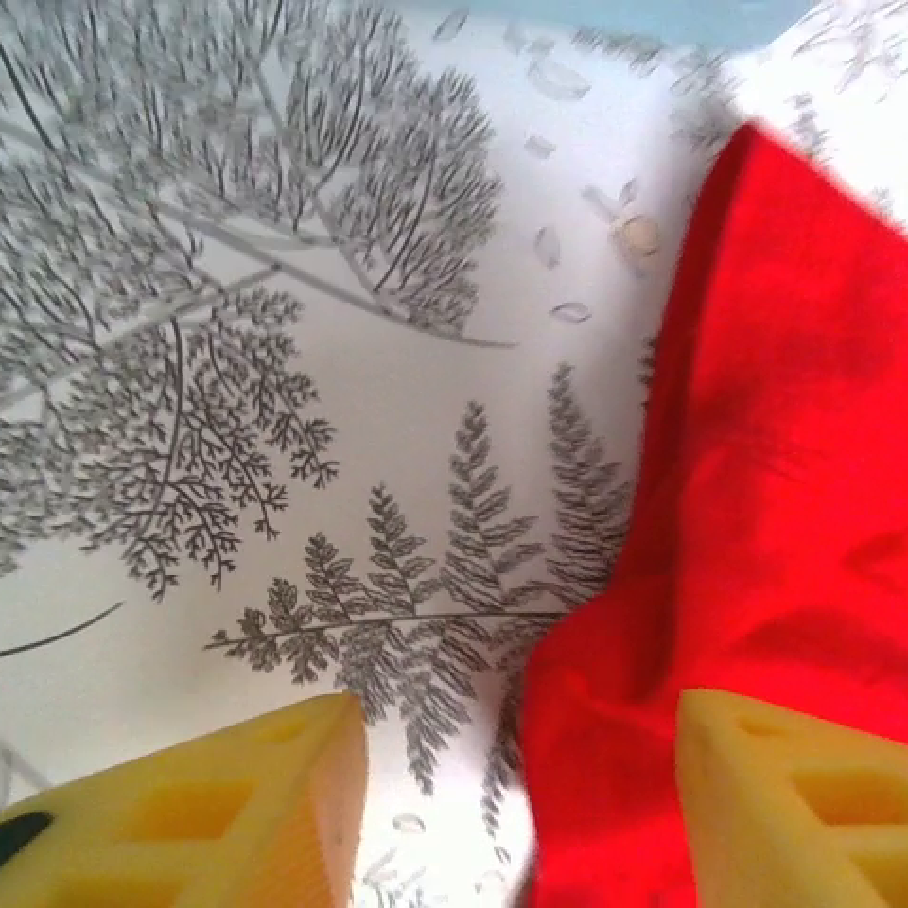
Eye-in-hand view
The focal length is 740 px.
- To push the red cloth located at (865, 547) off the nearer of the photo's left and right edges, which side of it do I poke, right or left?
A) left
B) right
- A
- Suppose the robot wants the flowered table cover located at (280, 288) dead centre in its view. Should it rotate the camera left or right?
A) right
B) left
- B
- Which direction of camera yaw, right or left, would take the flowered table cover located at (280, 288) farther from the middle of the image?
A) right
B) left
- A
